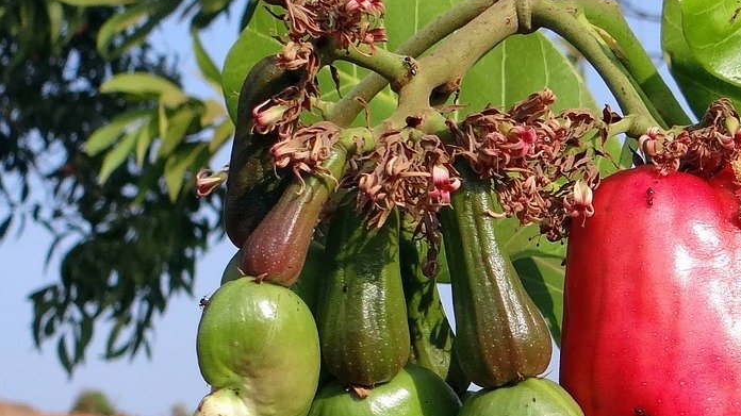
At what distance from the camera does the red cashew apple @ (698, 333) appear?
35.9 centimeters.
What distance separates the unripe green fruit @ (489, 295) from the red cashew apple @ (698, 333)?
4.1 centimeters.
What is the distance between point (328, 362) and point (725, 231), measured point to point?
8.1 centimeters.
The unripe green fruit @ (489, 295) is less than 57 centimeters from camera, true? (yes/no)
Yes.
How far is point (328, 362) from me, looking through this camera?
35.1 centimeters.
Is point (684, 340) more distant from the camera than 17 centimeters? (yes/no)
Yes.
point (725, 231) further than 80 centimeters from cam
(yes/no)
No.
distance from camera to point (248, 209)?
36.1 centimeters.
